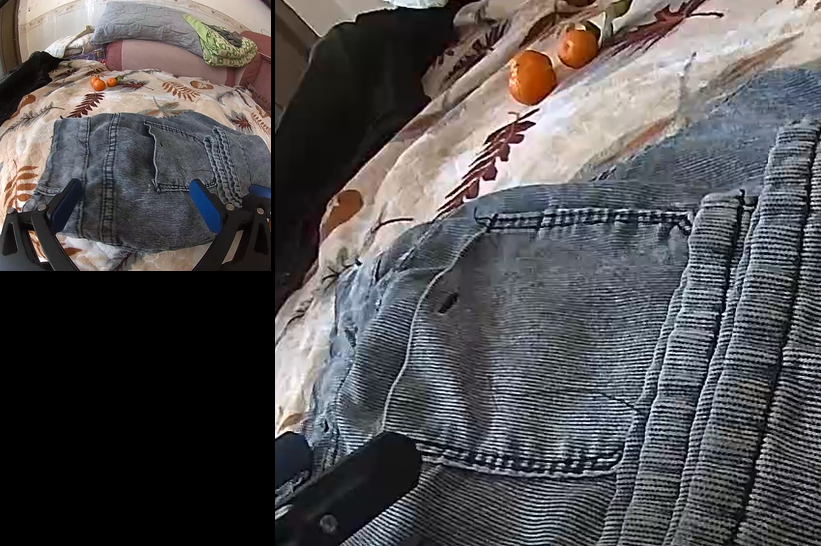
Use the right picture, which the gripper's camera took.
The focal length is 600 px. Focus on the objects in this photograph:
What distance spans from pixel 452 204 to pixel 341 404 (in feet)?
0.766

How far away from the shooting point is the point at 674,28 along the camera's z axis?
15.98 inches

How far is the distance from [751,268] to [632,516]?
2.78 inches

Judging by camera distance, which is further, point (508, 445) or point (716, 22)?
point (716, 22)

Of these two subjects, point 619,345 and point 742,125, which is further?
point 742,125

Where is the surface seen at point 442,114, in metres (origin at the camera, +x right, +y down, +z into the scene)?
(-0.117, -0.170, 0.617)

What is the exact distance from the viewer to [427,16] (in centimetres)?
85.5

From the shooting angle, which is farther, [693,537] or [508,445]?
[508,445]

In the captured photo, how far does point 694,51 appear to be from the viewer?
34.9 centimetres

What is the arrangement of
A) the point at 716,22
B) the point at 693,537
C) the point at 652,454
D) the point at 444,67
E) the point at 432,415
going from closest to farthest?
the point at 693,537 < the point at 652,454 < the point at 432,415 < the point at 716,22 < the point at 444,67

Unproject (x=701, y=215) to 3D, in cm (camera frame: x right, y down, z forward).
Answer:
(4.5, -1.8, 17.3)

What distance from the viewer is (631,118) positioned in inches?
13.27

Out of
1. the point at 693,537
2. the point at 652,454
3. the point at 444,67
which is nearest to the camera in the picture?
the point at 693,537

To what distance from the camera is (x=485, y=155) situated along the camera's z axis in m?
0.462

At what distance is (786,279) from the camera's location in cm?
14.1

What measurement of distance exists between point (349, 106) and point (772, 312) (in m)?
0.688

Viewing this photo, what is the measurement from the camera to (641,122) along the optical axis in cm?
32.6

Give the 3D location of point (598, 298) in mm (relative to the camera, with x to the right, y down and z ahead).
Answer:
(17, 8, 198)

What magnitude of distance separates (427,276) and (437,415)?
72 millimetres

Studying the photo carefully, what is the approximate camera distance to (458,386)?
0.656ft

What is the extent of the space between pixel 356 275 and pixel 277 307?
1.084 ft

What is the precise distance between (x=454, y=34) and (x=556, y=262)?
77.4 centimetres

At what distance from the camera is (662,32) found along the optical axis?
41.7cm
